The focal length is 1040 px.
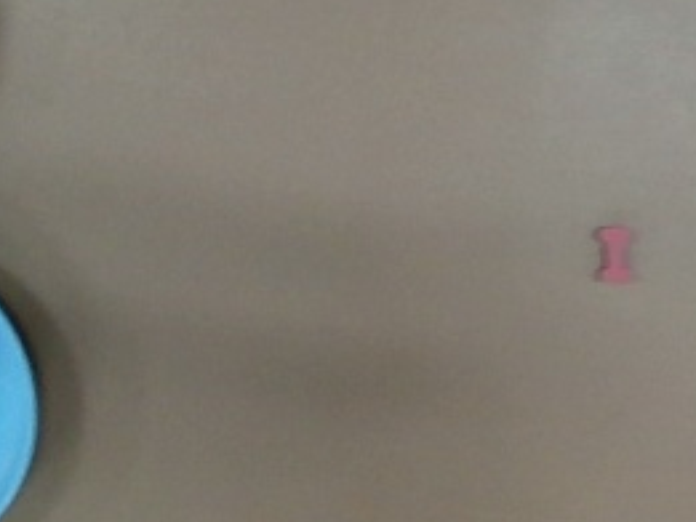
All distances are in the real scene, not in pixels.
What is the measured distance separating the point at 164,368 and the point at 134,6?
0.675 feet

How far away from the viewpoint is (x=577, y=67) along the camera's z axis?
0.555 meters

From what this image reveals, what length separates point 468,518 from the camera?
60.4 cm

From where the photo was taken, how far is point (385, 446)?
0.608 meters

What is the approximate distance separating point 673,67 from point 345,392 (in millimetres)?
262

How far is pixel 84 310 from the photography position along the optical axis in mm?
633

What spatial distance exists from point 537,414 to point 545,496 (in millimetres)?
50

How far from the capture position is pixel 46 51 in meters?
0.616

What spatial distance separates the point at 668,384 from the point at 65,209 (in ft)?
1.174

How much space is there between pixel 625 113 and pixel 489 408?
186mm

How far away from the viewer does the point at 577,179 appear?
1.850 feet

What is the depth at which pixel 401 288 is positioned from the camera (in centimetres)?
59.3

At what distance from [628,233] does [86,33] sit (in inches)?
12.67

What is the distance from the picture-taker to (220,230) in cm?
61.0

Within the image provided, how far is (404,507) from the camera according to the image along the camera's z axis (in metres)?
0.611

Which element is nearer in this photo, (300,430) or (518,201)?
(518,201)

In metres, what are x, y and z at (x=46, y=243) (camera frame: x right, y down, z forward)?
(-0.168, -0.010, 0.632)

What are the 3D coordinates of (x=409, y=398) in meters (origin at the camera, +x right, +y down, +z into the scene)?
(0.037, 0.079, 0.601)

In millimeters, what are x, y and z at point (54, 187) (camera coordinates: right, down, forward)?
(-162, -42, 627)

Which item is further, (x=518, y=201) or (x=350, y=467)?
(x=350, y=467)

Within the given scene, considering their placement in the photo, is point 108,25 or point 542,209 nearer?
point 542,209
